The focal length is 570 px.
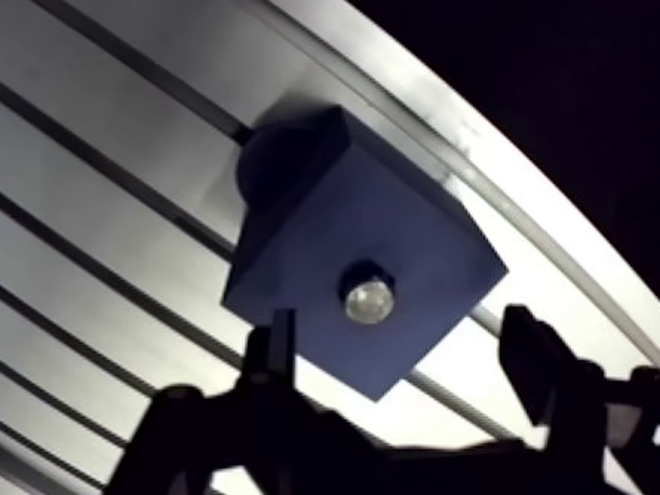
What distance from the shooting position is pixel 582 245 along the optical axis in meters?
0.273

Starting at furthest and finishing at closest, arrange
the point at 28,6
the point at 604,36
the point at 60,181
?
the point at 604,36 → the point at 60,181 → the point at 28,6

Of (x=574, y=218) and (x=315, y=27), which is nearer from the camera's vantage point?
(x=315, y=27)

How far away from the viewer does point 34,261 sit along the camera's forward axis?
0.876 feet

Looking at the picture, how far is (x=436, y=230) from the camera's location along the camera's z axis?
0.191 meters

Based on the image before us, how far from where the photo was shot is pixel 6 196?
0.257 m

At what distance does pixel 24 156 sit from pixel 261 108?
0.119m

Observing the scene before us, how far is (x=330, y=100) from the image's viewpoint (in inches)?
9.48

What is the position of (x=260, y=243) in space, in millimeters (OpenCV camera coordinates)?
(-25, -1, 202)

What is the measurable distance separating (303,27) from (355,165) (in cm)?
8.5

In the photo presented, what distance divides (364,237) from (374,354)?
4.8 cm

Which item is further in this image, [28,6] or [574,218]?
[574,218]

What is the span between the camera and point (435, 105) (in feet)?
0.797

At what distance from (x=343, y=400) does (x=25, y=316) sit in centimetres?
18.4

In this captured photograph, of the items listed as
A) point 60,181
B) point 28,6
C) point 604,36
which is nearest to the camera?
point 28,6

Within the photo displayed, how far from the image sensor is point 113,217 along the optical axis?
0.259m

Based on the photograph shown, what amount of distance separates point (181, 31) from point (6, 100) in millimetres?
95

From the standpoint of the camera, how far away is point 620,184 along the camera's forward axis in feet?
3.232

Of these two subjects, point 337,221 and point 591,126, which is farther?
point 591,126

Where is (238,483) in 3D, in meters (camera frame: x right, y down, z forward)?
(-0.057, 0.149, 0.334)

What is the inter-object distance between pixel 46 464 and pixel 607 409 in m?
0.352

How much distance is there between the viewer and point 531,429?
1.054ft

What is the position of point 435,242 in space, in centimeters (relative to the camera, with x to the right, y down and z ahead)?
(3.6, -0.2, 19.3)
